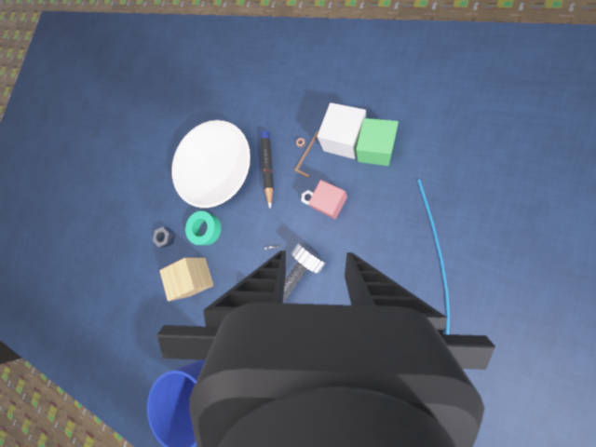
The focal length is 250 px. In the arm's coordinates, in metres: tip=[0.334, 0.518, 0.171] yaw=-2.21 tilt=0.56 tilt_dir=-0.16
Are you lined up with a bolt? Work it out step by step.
Bolt: at (300, 269)
Spot straight below the gripper: (347, 259)
Offset right in the picture ≈ -0.064 m
Offset up in the picture ≈ -0.016 m
Picture right, in the arm's axes = (cos(yaw), sin(yaw)) = (cos(-2.21), sin(-2.21)) = (-0.597, -0.803)
Picture up, in the arm's axes = (-sin(yaw), cos(yaw)) = (0.803, -0.597)
Move = offset right × picture right + offset up × picture up = -0.064 × (-0.597, -0.803) + (-0.016) × (0.803, -0.597) = (0.025, 0.061) m
Target = tip + move = (0.334, 0.518) + (0.025, 0.061) = (0.359, 0.579) m
Distance to move = √(0.025² + 0.061²) = 0.066 m
Lined up (within 0.02 m)? 0.066 ≥ 0.02, so no
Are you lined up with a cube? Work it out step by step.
Cube: at (342, 129)
Spot straight below the gripper: (347, 259)
Offset right in the picture ≈ -0.005 m
Offset up in the picture ≈ 0.177 m
Picture right, in the arm's axes = (cos(yaw), sin(yaw)) = (cos(-2.21), sin(-2.21)) = (-0.597, -0.803)
Picture up, in the arm's axes = (-sin(yaw), cos(yaw)) = (0.803, -0.597)
Move = offset right × picture right + offset up × picture up = -0.005 × (-0.597, -0.803) + 0.177 × (0.803, -0.597) = (0.145, -0.102) m
Target = tip + move = (0.334, 0.518) + (0.145, -0.102) = (0.479, 0.416) m
Distance to move = √(0.145² + (-0.102)²) = 0.177 m
Lined up (within 0.02 m)? 0.177 ≥ 0.02, so no
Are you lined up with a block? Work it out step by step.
Block: at (328, 199)
Spot straight below the gripper: (347, 259)
Offset right in the picture ≈ -0.024 m
Offset up in the picture ≈ 0.083 m
Picture right, in the arm's axes = (cos(yaw), sin(yaw)) = (cos(-2.21), sin(-2.21)) = (-0.597, -0.803)
Picture up, in the arm's axes = (-sin(yaw), cos(yaw)) = (0.803, -0.597)
Move = offset right × picture right + offset up × picture up = -0.024 × (-0.597, -0.803) + 0.083 × (0.803, -0.597) = (0.081, -0.030) m
Target = tip + move = (0.334, 0.518) + (0.081, -0.030) = (0.415, 0.488) m
Distance to move = √(0.081² + (-0.030)²) = 0.086 m
Lined up (within 0.02 m)? 0.086 ≥ 0.02, so no
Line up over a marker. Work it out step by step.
Marker: at (266, 165)
Spot straight below the gripper: (347, 259)
Offset right in the picture ≈ -0.131 m
Offset up in the picture ≈ 0.149 m
Picture right, in the arm's axes = (cos(yaw), sin(yaw)) = (cos(-2.21), sin(-2.21)) = (-0.597, -0.803)
Picture up, in the arm's axes = (-sin(yaw), cos(yaw)) = (0.803, -0.597)
Move = offset right × picture right + offset up × picture up = -0.131 × (-0.597, -0.803) + 0.149 × (0.803, -0.597) = (0.198, 0.016) m
Target = tip + move = (0.334, 0.518) + (0.198, 0.016) = (0.532, 0.534) m
Distance to move = √(0.198² + 0.016²) = 0.199 m
Lined up before moving (within 0.02 m)? 0.199 ≥ 0.02, so no
